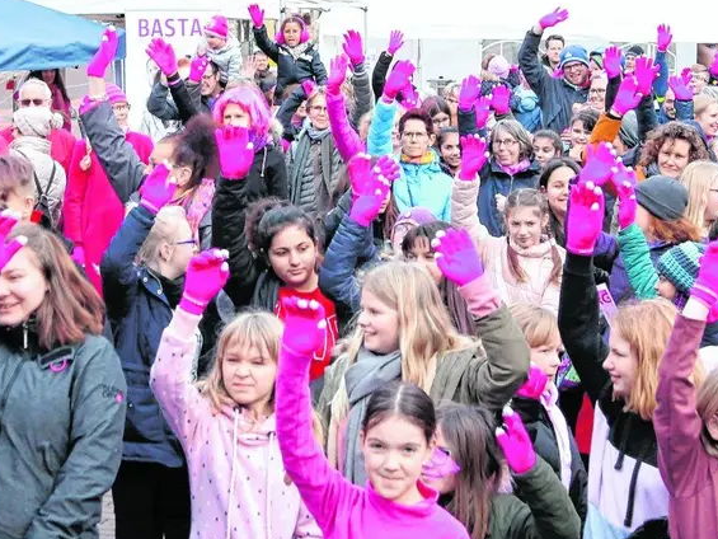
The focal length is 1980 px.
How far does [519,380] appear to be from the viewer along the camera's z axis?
5146 mm

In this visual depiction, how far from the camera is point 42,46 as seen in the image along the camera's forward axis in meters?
12.3

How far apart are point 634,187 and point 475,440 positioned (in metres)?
2.65

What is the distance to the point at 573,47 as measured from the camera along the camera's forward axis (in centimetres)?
1766

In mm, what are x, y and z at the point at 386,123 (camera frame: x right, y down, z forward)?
(150, -781, 10584)

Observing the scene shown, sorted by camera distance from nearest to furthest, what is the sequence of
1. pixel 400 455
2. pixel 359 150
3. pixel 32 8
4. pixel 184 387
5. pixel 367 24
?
pixel 400 455
pixel 184 387
pixel 359 150
pixel 32 8
pixel 367 24

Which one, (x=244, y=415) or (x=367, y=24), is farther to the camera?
(x=367, y=24)

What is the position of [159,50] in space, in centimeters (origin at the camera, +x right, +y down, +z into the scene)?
(-104, -114, 1025)

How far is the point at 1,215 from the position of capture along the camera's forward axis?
497cm

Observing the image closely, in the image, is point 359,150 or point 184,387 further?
point 359,150

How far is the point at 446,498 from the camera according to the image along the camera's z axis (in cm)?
484

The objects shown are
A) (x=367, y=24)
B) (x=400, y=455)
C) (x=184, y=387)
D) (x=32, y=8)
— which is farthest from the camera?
(x=367, y=24)

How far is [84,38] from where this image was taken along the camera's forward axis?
42.6ft

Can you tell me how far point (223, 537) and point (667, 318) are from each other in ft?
4.35

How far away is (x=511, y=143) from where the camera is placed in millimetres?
10237

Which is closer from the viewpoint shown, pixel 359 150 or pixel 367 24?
pixel 359 150

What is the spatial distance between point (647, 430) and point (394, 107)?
18.1 feet

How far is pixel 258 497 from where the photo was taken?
5.33 m

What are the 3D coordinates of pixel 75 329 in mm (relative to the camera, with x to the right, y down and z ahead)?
(-766, 162, 5379)

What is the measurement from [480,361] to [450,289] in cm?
112

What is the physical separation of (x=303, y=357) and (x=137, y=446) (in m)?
2.41

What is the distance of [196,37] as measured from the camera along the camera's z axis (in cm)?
1624

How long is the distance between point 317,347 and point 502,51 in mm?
22450
